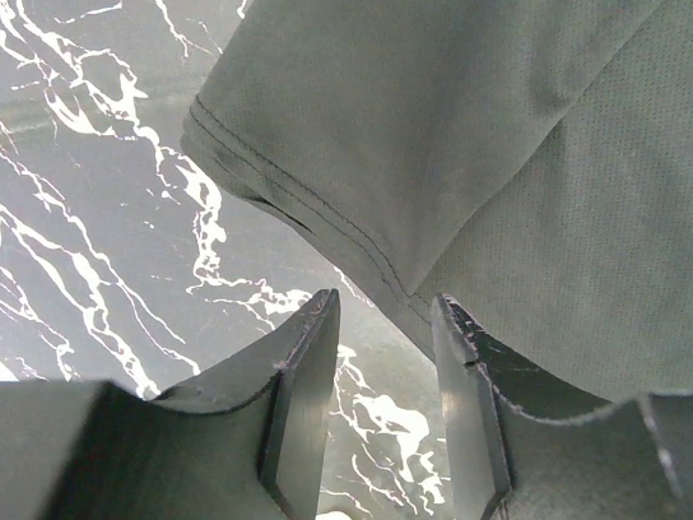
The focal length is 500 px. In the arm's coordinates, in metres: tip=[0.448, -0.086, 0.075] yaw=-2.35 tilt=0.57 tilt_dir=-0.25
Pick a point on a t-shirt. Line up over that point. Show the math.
T-shirt: pixel (530, 125)
Going straight down, the gripper lands at: (432, 235)
Error right in the picture ≈ 0.034 m
Error up in the picture ≈ 0.047 m
Picture right, in the arm's axes = (cos(yaw), sin(yaw)) = (cos(-2.35), sin(-2.35)) = (-0.703, -0.711)
Picture up, in the arm's axes = (-sin(yaw), cos(yaw)) = (0.711, -0.703)
Move = error right · picture right + error up · picture up = 0.034 · (-0.703, -0.711) + 0.047 · (0.711, -0.703) = (0.010, -0.057) m
New position = tip + move = (0.448, -0.086) + (0.010, -0.057) = (0.458, -0.143) m
Length of the move = √(0.010² + (-0.057)²) = 0.058 m
Lined up before moving (within 0.02 m)? 0.058 ≥ 0.02, so no
